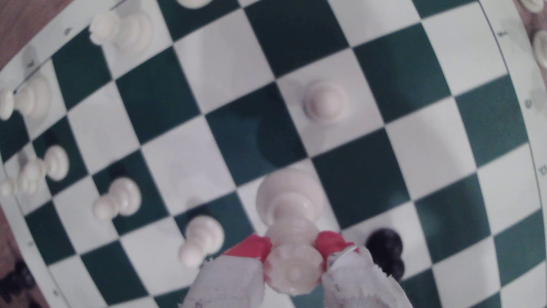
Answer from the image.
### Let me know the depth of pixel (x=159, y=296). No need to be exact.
20 centimeters

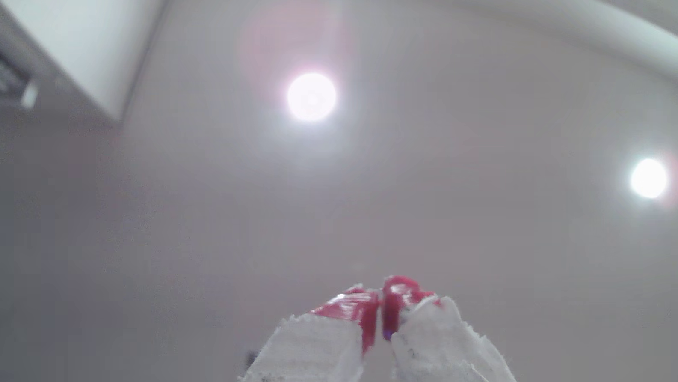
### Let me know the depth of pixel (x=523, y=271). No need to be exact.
80 centimeters

